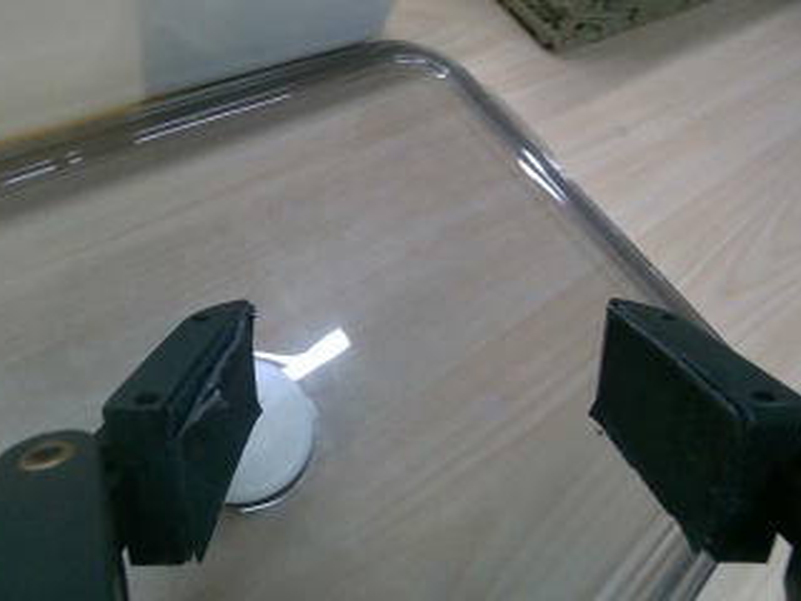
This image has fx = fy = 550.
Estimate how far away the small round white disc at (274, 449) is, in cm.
13.1
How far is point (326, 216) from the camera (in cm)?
17.3
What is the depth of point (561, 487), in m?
0.151
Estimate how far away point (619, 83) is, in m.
0.256
